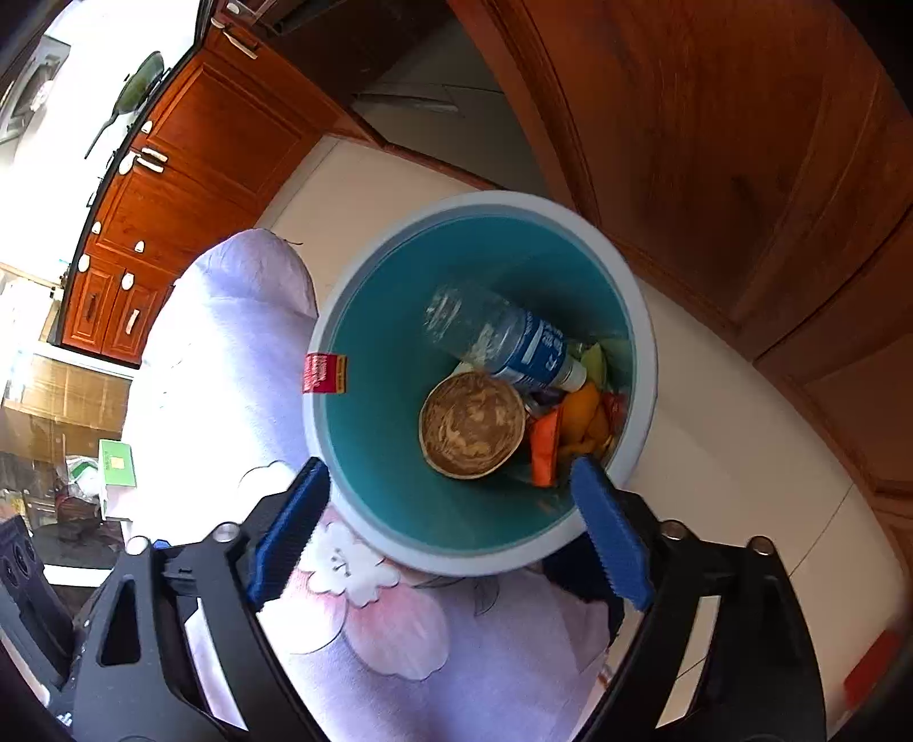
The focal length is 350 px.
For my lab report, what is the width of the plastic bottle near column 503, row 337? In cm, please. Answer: 6.0 cm
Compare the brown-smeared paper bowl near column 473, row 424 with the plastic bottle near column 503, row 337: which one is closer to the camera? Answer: the plastic bottle
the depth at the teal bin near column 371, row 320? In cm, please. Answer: 28.3 cm
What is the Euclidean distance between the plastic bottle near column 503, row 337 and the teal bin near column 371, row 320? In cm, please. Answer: 10.8 cm
